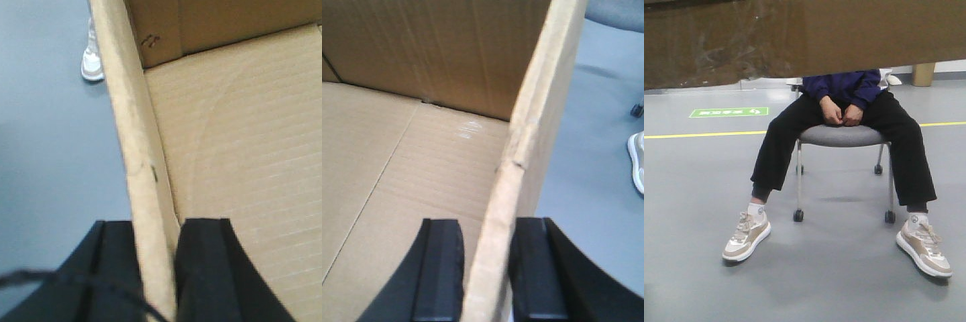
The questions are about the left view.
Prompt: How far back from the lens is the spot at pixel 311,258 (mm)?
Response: Depth: 279mm.

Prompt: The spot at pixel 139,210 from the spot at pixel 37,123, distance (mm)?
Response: Straight line: 1059mm.

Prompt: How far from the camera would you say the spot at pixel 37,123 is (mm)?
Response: Somewhere near 1106mm.

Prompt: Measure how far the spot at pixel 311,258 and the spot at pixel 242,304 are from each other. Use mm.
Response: That's roughly 217mm.

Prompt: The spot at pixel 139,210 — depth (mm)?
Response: 104mm.

